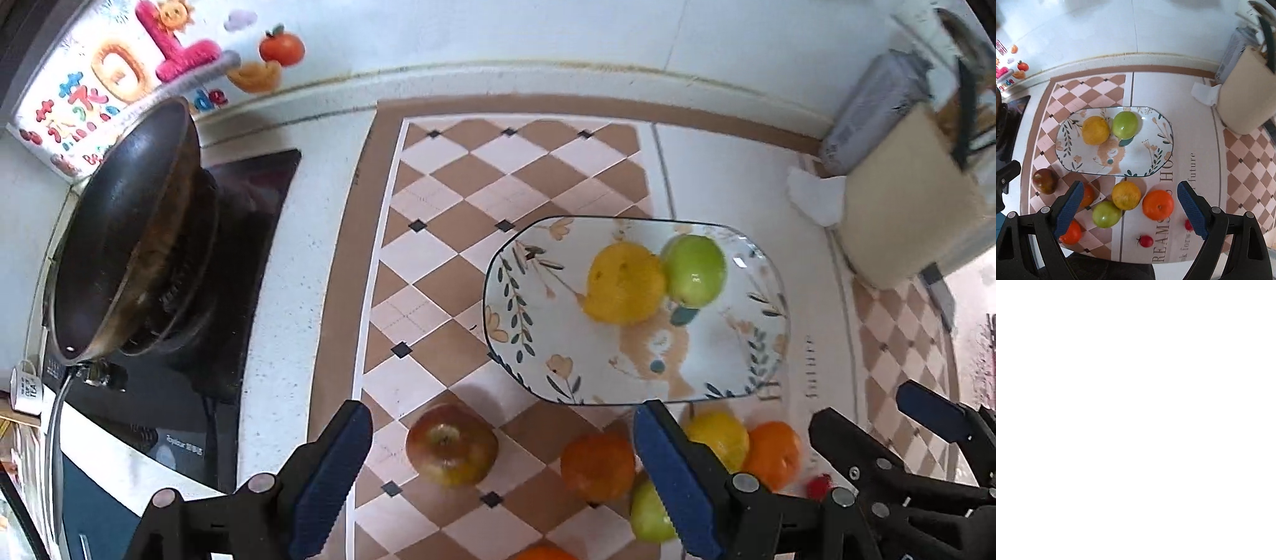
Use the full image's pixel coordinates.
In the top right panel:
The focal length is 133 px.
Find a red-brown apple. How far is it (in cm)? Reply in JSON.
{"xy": [1045, 181], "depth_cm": 24.8}
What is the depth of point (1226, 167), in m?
0.260
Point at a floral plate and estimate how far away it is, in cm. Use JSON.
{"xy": [1152, 159], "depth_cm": 27.6}
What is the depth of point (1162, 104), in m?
0.323
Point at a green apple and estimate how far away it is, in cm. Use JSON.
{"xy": [1125, 125], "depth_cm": 25.7}
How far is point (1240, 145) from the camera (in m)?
0.269
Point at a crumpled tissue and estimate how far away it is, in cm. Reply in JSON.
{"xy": [1204, 95], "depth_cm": 30.9}
